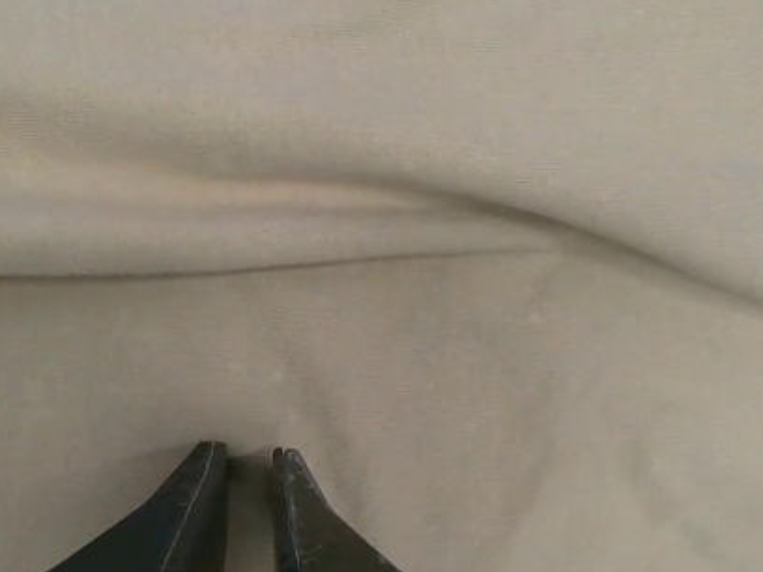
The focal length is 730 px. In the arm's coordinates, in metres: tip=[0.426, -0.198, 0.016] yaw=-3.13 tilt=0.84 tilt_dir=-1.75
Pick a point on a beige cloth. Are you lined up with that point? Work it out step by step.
Beige cloth: pixel (595, 101)
Spot straight below the gripper: (243, 457)
Gap right in the picture ≈ 0.083 m
Gap up in the picture ≈ 0.081 m
Picture right, in the arm's axes = (cos(yaw), sin(yaw)) = (cos(-3.13), sin(-3.13)) = (-1.000, -0.012)
Picture up, in the arm's axes = (-sin(yaw), cos(yaw)) = (0.012, -1.000)
Move = gap right × picture right + gap up × picture up = 0.083 × (-1.000, -0.012) + 0.081 × (0.012, -1.000) = (-0.082, -0.082) m
New position = tip + move = (0.426, -0.198) + (-0.082, -0.082) = (0.344, -0.280) m
Distance to move = √((-0.082)² + (-0.082)²) = 0.116 m
Lined up (within 0.02 m)? 0.116 ≥ 0.02, so no
